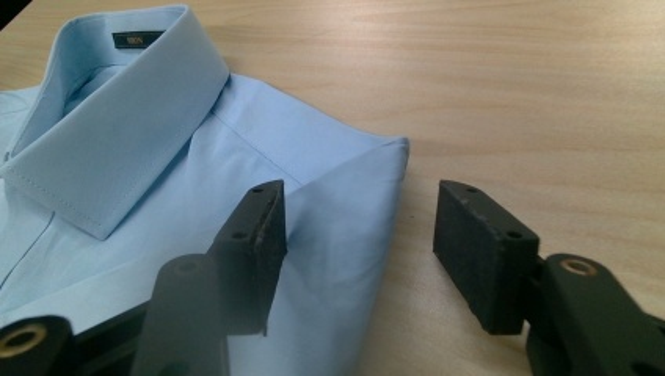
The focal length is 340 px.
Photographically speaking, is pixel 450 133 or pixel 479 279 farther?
pixel 450 133

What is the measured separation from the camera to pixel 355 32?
0.182m

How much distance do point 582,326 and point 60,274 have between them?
0.203 meters

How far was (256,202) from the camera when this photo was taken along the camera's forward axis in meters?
0.090

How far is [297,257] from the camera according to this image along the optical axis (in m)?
0.105

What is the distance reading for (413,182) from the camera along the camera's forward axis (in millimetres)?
124

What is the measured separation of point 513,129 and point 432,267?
6.0 cm

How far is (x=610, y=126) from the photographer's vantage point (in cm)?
11.2

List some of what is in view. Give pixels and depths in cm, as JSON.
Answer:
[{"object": "shirt", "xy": [196, 157], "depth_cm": 16.8}]

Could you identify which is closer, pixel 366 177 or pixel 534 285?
pixel 534 285

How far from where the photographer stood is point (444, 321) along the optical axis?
0.336ft

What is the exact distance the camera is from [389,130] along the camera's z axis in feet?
0.469

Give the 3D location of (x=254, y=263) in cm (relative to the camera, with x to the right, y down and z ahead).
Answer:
(-1.6, 1.6, 7.1)

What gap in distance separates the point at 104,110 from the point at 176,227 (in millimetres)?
61

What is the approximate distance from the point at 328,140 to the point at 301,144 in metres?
0.013

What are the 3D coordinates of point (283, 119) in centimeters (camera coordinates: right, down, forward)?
(-2.3, -3.2, 16.2)

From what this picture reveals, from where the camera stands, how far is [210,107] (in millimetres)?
186

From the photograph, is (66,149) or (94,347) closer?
(94,347)
